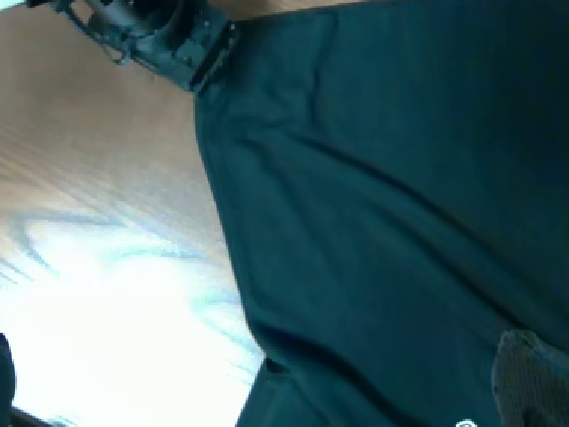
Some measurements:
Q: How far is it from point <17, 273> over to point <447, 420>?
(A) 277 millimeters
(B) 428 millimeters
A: (B)
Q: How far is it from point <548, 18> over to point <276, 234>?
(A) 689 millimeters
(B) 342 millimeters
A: (B)
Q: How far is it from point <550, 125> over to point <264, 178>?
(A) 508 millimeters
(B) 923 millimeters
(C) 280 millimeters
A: (C)
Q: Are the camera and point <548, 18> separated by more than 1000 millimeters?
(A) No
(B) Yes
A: (A)
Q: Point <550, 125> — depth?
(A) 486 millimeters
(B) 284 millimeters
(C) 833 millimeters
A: (A)
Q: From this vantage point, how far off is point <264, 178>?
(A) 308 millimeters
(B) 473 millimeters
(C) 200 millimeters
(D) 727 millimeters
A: (B)
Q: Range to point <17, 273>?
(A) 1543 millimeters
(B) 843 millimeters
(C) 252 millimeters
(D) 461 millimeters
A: (D)
